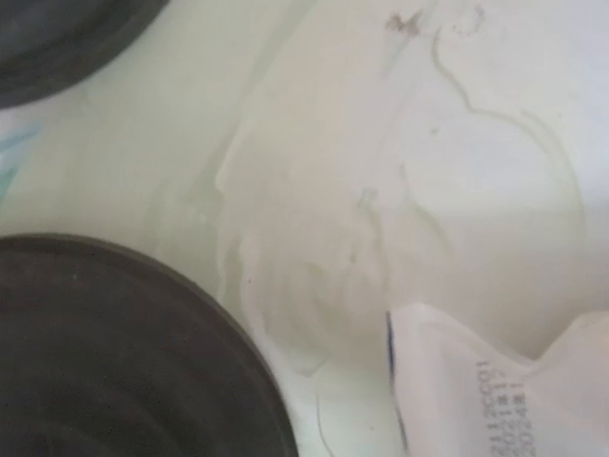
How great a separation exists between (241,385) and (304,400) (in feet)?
0.082

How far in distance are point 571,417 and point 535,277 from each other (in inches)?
1.45

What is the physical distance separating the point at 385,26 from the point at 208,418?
0.288 ft

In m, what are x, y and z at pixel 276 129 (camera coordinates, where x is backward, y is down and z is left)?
(-0.117, -0.020, 0.007)

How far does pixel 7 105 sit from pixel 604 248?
13.9 centimetres

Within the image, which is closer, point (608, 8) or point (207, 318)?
point (207, 318)

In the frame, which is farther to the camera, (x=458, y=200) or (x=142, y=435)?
(x=458, y=200)

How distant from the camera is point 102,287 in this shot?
0.308 feet

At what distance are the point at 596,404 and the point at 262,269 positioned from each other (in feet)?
0.234

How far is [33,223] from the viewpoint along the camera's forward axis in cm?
10.7

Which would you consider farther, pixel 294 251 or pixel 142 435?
pixel 294 251

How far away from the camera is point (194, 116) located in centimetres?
11.3

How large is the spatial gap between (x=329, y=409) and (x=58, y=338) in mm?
65

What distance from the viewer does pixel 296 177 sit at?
118 millimetres

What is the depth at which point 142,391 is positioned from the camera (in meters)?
0.094

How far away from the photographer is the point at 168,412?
3.72 inches

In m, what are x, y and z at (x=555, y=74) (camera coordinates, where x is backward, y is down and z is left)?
(-0.129, -0.031, -0.055)

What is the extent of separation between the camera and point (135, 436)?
0.305 ft

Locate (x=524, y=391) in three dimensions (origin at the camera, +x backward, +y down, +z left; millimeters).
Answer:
(-102, 30, -42)

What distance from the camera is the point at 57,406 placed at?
0.090 m

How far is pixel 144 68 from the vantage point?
111mm
